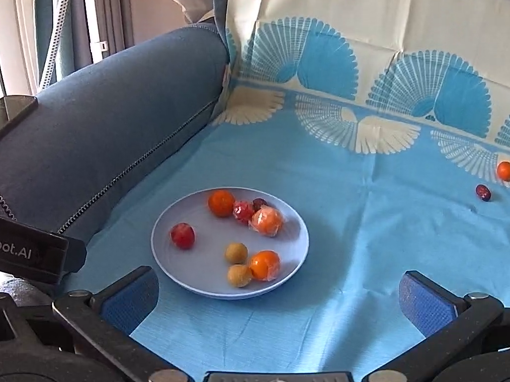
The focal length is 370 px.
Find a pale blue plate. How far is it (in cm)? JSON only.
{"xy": [198, 269], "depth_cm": 43.5}
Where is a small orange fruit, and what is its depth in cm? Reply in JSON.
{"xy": [504, 171], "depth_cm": 61.7}
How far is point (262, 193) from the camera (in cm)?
53.2
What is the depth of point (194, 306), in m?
0.396
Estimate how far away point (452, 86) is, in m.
0.702
